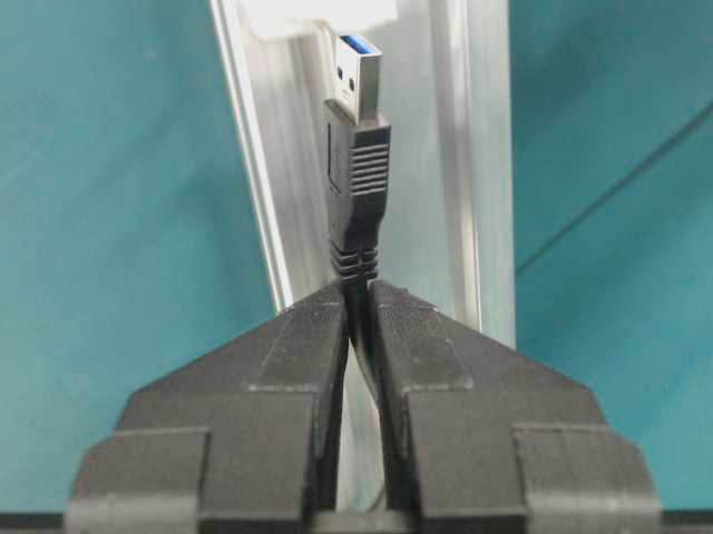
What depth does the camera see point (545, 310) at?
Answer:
23 cm
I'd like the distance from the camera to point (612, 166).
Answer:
21 cm
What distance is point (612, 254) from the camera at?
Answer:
23 cm
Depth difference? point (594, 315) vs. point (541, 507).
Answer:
17 cm
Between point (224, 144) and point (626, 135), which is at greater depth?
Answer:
point (626, 135)
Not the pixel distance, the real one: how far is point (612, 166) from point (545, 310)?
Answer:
5 cm
